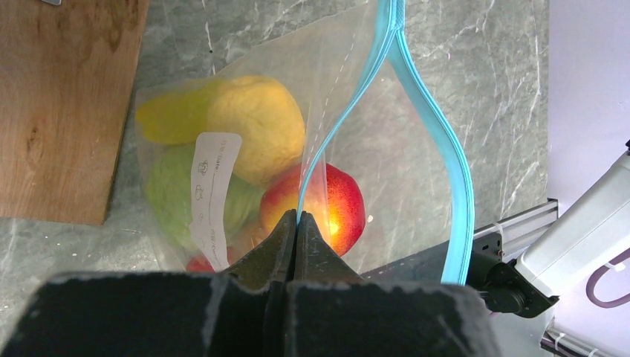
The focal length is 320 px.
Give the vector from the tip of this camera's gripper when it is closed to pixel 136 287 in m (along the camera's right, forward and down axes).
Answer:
(-0.013, -0.116, -0.006)

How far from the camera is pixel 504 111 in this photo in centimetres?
53.6

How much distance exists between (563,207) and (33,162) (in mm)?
818

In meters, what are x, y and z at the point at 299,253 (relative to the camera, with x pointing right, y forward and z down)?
(-0.004, 0.094, 0.021)

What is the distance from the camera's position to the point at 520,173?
1.889 feet

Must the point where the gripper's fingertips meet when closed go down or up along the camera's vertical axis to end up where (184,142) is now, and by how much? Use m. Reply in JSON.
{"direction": "up", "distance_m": 0.053}

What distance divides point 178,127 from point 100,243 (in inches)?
5.05

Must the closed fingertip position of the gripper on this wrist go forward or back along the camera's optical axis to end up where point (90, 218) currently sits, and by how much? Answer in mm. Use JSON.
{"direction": "forward", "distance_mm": 128}

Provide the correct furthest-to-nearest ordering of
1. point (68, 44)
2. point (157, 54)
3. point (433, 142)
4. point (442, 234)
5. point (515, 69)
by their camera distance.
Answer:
point (515, 69) → point (442, 234) → point (433, 142) → point (157, 54) → point (68, 44)

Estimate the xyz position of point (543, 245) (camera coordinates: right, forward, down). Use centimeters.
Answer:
(26.0, 36.0, 7.3)

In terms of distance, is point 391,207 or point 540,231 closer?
point 391,207

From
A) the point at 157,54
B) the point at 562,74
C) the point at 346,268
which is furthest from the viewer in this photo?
the point at 562,74

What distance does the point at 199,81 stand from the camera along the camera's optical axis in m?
0.32

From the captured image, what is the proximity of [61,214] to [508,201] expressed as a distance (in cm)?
63.6

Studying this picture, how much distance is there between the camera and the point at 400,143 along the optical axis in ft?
1.45

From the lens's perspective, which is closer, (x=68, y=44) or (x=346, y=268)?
(x=346, y=268)

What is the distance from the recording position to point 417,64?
17.25 inches

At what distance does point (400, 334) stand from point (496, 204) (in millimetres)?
608

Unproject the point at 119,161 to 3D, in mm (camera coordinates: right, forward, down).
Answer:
(-178, 292, -18)

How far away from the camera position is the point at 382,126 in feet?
1.39

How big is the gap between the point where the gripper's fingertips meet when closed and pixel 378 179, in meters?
0.29

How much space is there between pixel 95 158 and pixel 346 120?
26.6 cm

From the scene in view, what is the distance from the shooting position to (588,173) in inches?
22.75

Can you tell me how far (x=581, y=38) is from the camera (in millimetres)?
544

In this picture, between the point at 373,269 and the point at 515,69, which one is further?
the point at 515,69

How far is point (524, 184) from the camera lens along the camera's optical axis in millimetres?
586

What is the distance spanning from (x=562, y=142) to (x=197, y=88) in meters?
0.65
